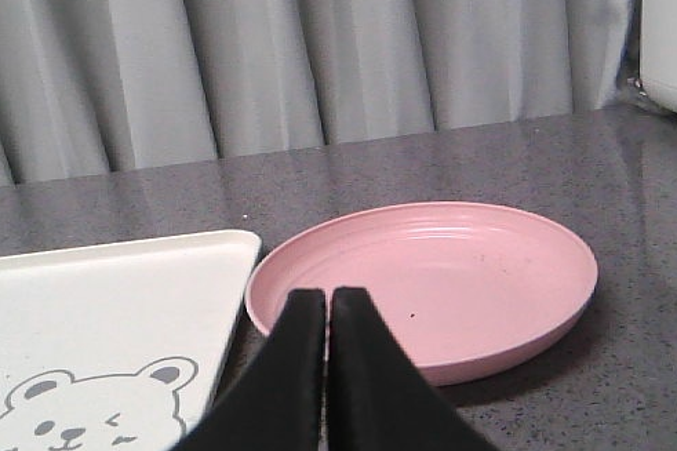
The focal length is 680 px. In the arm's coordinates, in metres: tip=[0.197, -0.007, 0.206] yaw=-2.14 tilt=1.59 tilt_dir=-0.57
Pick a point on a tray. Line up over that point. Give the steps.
Tray: pixel (48, 371)
Spot straight below the gripper: below the image
Error right in the image ≈ -0.185 m
Error up in the image ≈ 0.230 m
Image right, in the arm's axes = (cos(yaw), sin(yaw)) = (cos(-2.14), sin(-2.14)) = (-0.539, -0.842)
Image up, in the arm's axes = (-sin(yaw), cos(yaw)) = (0.842, -0.539)
Move = error right * image right + error up * image up = -0.185 * (-0.539, -0.842) + 0.230 * (0.842, -0.539) = (0.293, 0.032) m
Goal = tip + move = (0.197, -0.007) + (0.293, 0.032) = (0.490, 0.025) m
Distance to move = sqrt(0.293^2 + 0.032^2) = 0.295 m
Lined up before moving (within 0.02 m)? 0.295 >= 0.02, so no
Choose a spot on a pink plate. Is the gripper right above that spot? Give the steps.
Pink plate: pixel (475, 284)
Spot straight below the gripper: below the image
Error right in the image ≈ 0.068 m
Error up in the image ≈ 0.264 m
Image right, in the arm's axes = (cos(yaw), sin(yaw)) = (cos(-2.14), sin(-2.14)) = (-0.539, -0.842)
Image up, in the arm's axes = (-sin(yaw), cos(yaw)) = (0.842, -0.539)
Move = error right * image right + error up * image up = 0.068 * (-0.539, -0.842) + 0.264 * (0.842, -0.539) = (0.186, -0.200) m
Goal = tip + move = (0.197, -0.007) + (0.186, -0.200) = (0.383, -0.207) m
Distance to move = sqrt(0.186^2 + (-0.200)^2) = 0.273 m
Lined up (within 0.02 m)? 0.273 >= 0.02, so no
